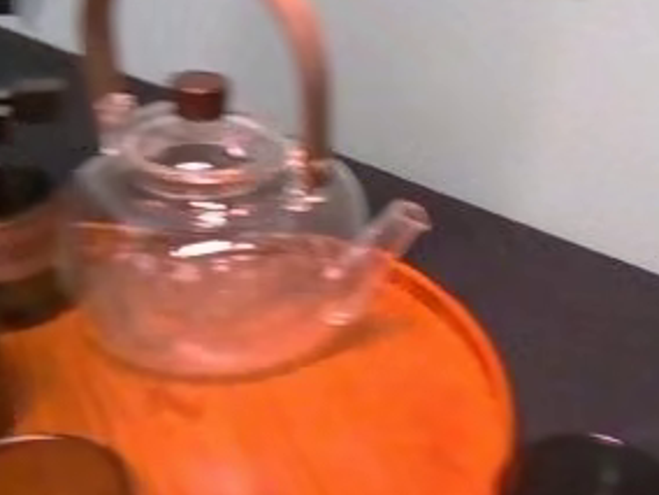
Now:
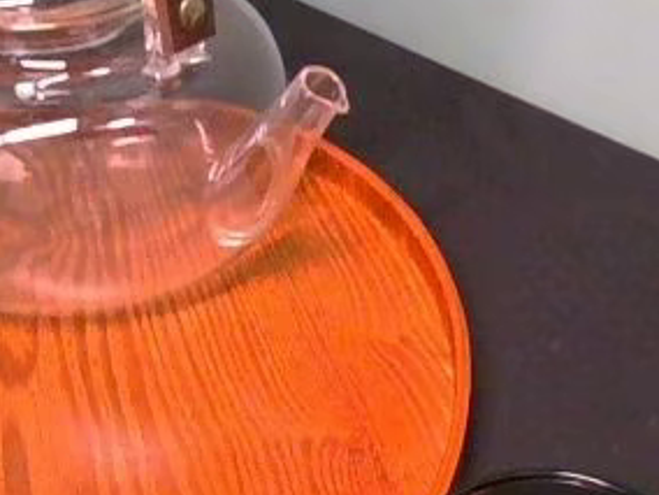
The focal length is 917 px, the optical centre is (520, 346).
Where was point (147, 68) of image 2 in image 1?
[285, 206]
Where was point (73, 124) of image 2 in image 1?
[228, 244]
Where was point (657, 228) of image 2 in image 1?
[625, 309]
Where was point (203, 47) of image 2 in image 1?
[323, 191]
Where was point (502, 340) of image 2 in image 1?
[522, 386]
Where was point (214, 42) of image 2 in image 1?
[330, 188]
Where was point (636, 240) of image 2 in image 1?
[610, 317]
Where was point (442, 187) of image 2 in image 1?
[463, 285]
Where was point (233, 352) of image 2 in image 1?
[335, 398]
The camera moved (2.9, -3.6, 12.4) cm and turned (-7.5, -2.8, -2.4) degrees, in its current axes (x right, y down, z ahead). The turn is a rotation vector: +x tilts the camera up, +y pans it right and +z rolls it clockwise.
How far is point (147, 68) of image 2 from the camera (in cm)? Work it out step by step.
In image 1: (285, 206)
Lens distortion: small
With the camera's turn undone = (285, 206) rotated by (7.5, 2.8, 2.4) degrees = (335, 73)
Parallax in x = 335 − 147 = 188 px
Pixels from centre = 335 − 520 = -185 px
Depth = (focal length × move right − pixels from centre × move ahead) / parallax = (917 × 2.9 − (-185) × 12.4) / 188 = (2659.3 − (-2294)) / 188 = 4953.3 / 188 = 26.3 cm
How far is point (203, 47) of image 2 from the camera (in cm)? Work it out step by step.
In image 1: (323, 191)
Lens distortion: small
With the camera's turn undone = (323, 191) rotated by (7.5, 2.8, 2.4) degrees = (373, 59)
Parallax in x = 373 − 203 = 170 px
Pixels from centre = 373 − 520 = -147 px
Depth = (focal length × move right − pixels from centre × move ahead) / parallax = (917 × 2.9 − (-147) × 12.4) / 170 = (2659.3 − (-1822.8)) / 170 = 4482.1 / 170 = 26.4 cm
